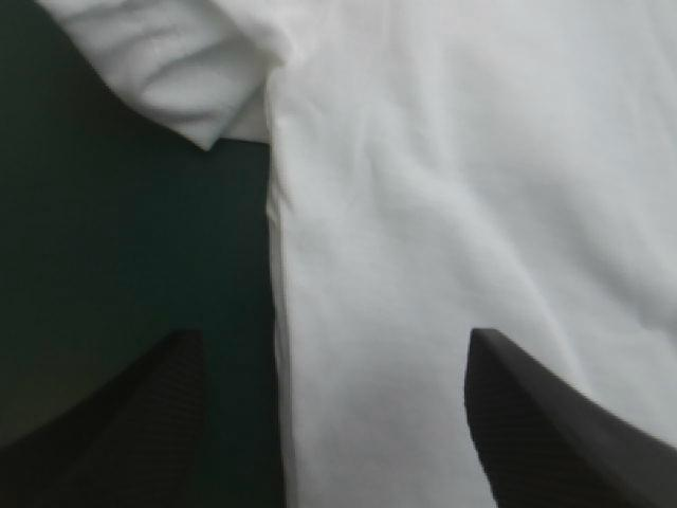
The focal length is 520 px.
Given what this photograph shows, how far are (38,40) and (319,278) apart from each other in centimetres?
10.8

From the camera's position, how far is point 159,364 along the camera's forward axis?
0.097m

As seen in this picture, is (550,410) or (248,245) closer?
(550,410)

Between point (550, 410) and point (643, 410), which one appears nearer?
point (550, 410)

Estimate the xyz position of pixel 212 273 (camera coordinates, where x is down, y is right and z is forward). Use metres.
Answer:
(0.013, -0.035, 0.149)

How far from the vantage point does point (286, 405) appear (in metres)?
0.146

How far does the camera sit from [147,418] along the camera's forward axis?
0.088 meters

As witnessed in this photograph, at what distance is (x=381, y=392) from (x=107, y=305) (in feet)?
0.262

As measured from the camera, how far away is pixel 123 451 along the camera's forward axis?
0.079 meters

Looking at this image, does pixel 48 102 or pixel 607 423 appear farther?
pixel 48 102

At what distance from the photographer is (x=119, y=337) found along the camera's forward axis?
14.5cm

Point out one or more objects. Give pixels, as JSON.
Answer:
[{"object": "sleeve", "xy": [180, 64]}, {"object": "cloth", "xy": [454, 212]}]

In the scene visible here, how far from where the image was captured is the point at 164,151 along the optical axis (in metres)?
0.153

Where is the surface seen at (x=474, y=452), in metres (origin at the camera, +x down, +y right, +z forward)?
(0.063, 0.039, 0.148)

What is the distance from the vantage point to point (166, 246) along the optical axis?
149mm

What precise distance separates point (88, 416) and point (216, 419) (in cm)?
6.7

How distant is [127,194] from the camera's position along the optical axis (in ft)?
0.494

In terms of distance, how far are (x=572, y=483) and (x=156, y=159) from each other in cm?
12.9
